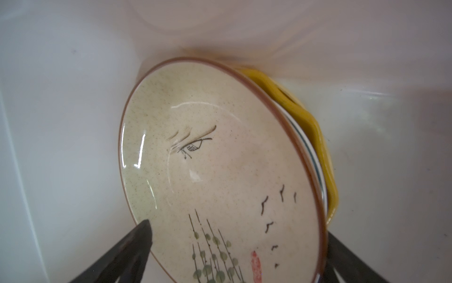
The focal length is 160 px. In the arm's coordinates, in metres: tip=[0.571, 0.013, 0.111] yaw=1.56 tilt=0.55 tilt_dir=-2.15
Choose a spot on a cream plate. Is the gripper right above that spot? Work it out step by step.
Cream plate: at (220, 176)
Where the gripper would land: (239, 209)
Error right in the image ≈ -0.019 m
Error up in the image ≈ 0.017 m
Image right, in the arm's axes = (cos(yaw), sin(yaw)) = (cos(1.56), sin(1.56)) = (0.011, 1.000)
Image up, in the arm's axes = (-sin(yaw), cos(yaw)) = (-1.000, 0.011)
Move = error right · image right + error up · image up = -0.019 · (0.011, 1.000) + 0.017 · (-1.000, 0.011) = (-0.017, -0.019) m
Goal = tip + move = (0.571, 0.013) + (-0.017, -0.019) = (0.554, -0.006) m
Length of the move = √((-0.017)² + (-0.019)²) = 0.025 m
Lined up (within 0.02 m)? 0.025 ≥ 0.02, so no
